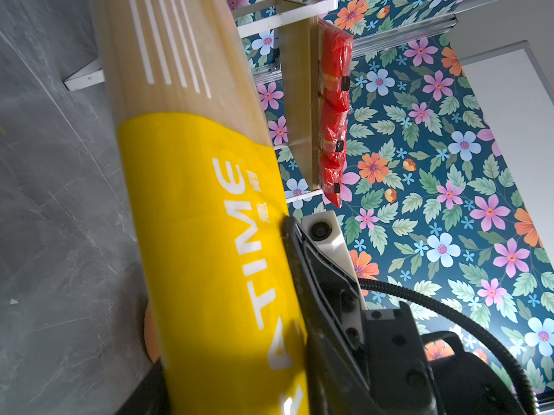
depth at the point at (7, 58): 0.198 meters.
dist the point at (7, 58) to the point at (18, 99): 0.039 meters.
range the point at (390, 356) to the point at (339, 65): 0.286 meters.
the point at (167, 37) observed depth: 0.075 meters.
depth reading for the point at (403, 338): 0.138 meters.
